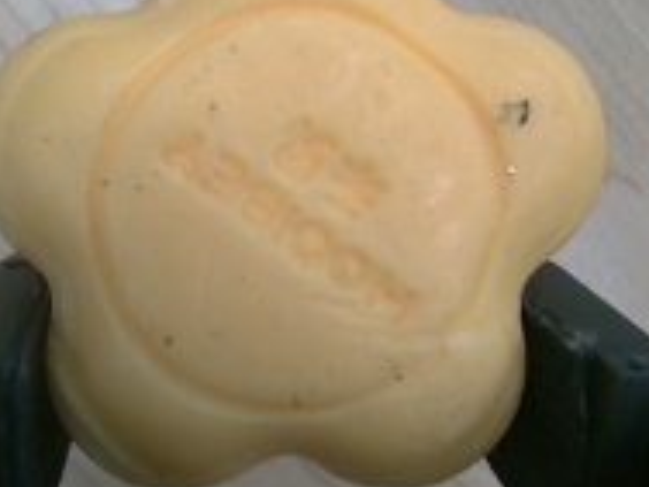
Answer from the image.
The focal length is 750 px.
Q1. What distance separates the surface at (319, 129) from the surface at (560, 322) in metres?
A1. 0.033 m

Q2. Range to the surface at (560, 322) in metres?
A2. 0.081 m

Q3. How much distance lies between the surface at (184, 433) and the surface at (119, 233), point to point in metres?
A3. 0.020 m

Q4. Can you tell me whether the surface at (319, 129) or the surface at (63, 8) is closer to the camera?
A4. the surface at (319, 129)

Q5. What's the range from the camera to the surface at (119, 233) in metres?
A5. 0.067 m

Q6. Quick check: how far is the surface at (215, 412) from the surface at (63, 8) in metres?
A6. 0.095 m

Q7. What's the range from the camera to the surface at (215, 412) in metres?
A7. 0.071 m

